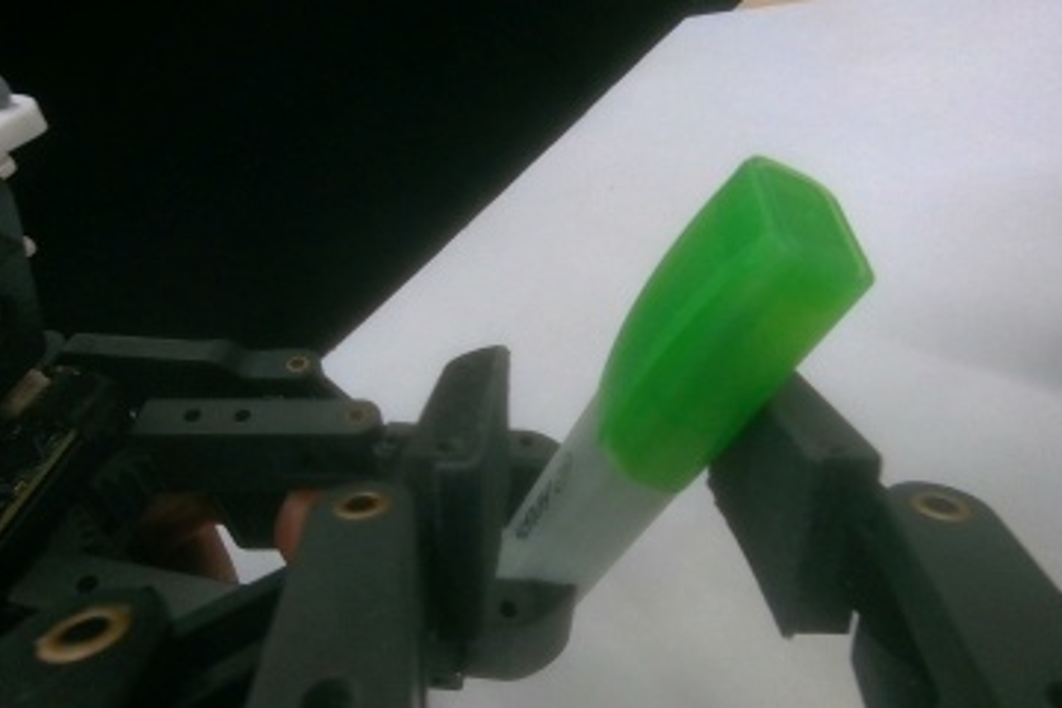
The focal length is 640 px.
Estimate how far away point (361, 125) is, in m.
0.873
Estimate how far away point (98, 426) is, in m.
0.120
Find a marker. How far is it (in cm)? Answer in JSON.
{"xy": [759, 275], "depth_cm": 5.7}
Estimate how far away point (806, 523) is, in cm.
6.9
